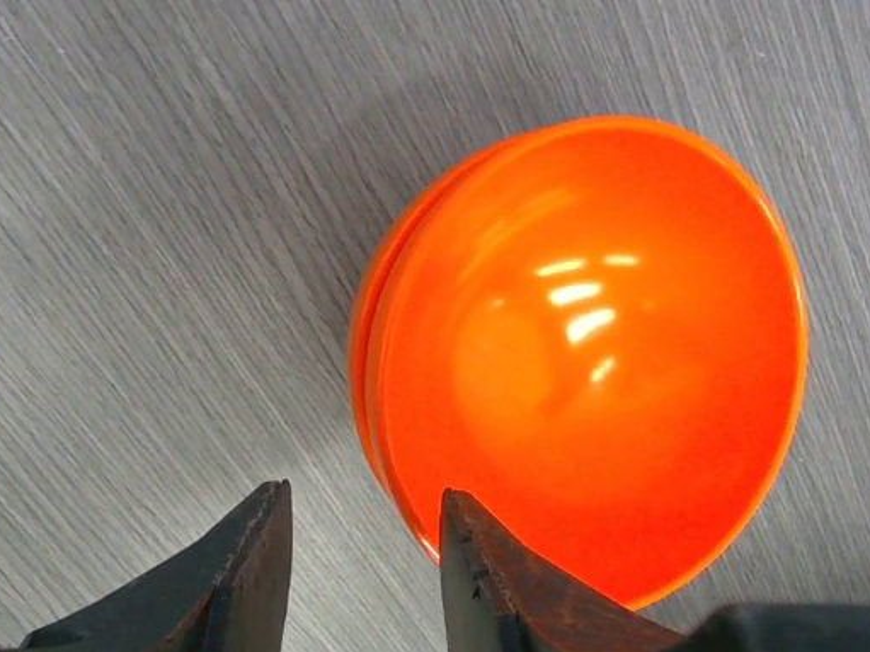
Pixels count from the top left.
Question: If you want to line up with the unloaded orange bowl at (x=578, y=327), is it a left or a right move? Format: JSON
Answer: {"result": "right"}

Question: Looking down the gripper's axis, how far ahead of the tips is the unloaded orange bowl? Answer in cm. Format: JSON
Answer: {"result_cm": 6.1}

